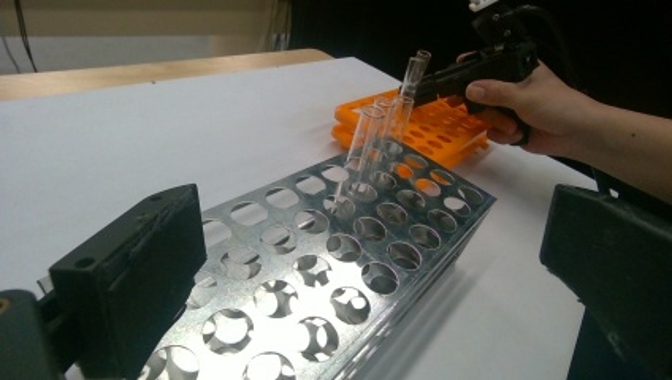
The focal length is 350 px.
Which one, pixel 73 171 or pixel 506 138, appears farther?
pixel 506 138

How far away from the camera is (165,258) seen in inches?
2.78

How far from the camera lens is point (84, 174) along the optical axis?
0.903 feet

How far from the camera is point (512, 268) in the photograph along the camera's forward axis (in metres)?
0.308

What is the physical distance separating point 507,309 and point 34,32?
5.583ft

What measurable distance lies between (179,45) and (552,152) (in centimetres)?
196.7

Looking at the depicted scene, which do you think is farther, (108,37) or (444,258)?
(108,37)

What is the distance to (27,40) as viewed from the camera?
3.990 ft

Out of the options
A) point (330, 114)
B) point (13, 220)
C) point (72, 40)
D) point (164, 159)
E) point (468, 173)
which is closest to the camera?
point (13, 220)

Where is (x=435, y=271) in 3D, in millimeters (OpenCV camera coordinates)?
(57, 47, 198)

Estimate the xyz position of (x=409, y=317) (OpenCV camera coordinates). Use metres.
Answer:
(0.052, 0.090, 0.243)

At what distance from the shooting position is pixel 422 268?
182 mm

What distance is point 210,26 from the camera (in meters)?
1.680

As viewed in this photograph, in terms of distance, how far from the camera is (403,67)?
4.237ft

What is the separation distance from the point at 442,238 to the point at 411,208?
1.09 inches

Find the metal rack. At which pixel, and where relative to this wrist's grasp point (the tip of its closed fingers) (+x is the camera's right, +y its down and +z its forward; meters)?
(317,269), offset (-0.018, 0.036, 0.052)

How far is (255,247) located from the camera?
166 millimetres

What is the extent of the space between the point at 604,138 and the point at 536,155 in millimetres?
177
